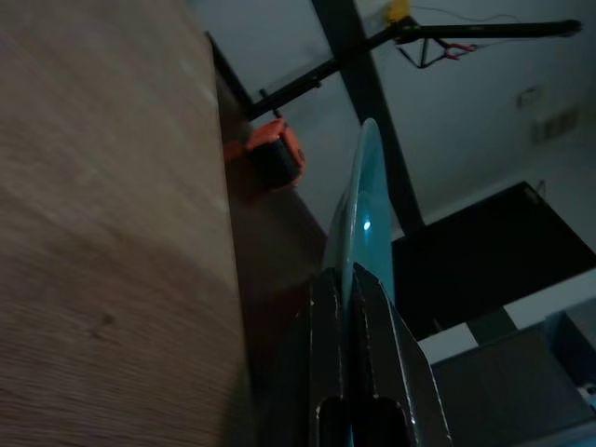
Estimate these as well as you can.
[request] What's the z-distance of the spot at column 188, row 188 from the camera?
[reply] 0.259 meters.
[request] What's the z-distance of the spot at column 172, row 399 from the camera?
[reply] 0.147 meters.
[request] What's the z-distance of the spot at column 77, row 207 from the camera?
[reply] 0.147 meters.
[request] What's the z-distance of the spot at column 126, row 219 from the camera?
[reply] 0.174 meters.
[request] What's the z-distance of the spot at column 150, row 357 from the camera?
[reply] 0.147 meters.
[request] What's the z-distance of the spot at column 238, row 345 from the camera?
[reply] 0.225 meters.
